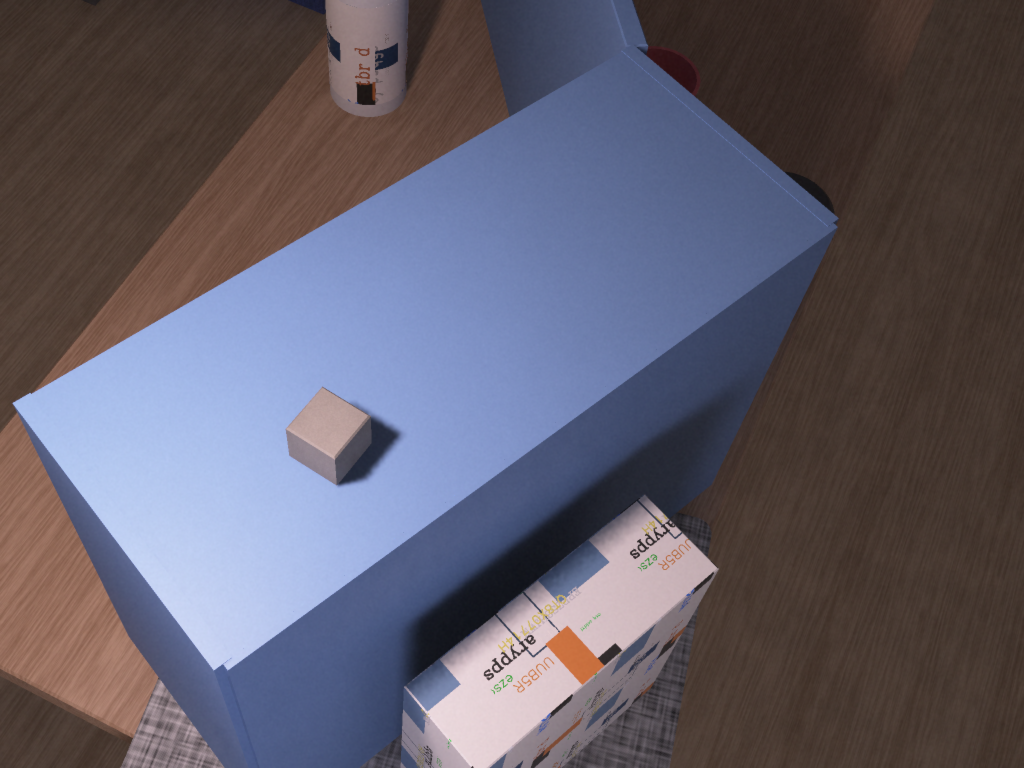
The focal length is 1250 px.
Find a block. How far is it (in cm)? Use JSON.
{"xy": [329, 435], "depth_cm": 56.0}
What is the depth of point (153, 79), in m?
2.360
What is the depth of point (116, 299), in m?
0.992
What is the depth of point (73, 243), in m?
2.146
